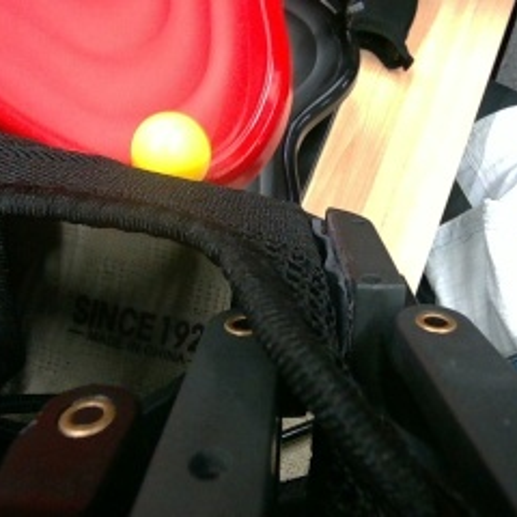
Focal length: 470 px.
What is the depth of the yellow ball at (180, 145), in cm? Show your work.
True size ≈ 2.8 cm
Opposite edges: (135, 136), (209, 151)
Apparent size = sqrt((209 - 135)^2 + (151 - 136)^2) = 76 px
Distance = focal length * true size / apparent size = 470 * 2.8 / 76 = 17.3 cm
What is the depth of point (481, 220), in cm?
53.0
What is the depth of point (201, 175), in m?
0.18
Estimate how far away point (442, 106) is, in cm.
53.9
